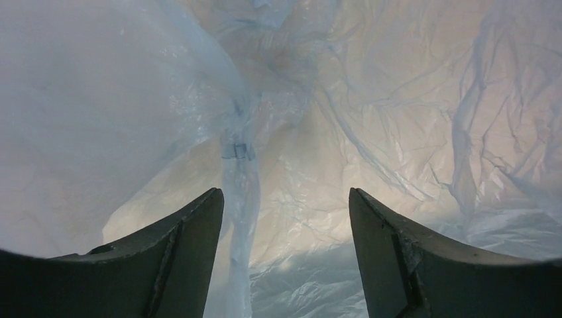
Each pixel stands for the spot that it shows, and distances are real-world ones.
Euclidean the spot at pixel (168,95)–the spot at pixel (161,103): 7 mm
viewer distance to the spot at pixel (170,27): 199 mm
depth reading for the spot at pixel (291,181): 242 mm
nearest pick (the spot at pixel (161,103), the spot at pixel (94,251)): the spot at pixel (94,251)
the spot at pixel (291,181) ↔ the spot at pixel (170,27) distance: 147 mm
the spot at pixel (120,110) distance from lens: 207 mm
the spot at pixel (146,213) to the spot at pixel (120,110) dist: 83 mm
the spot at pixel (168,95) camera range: 210 mm
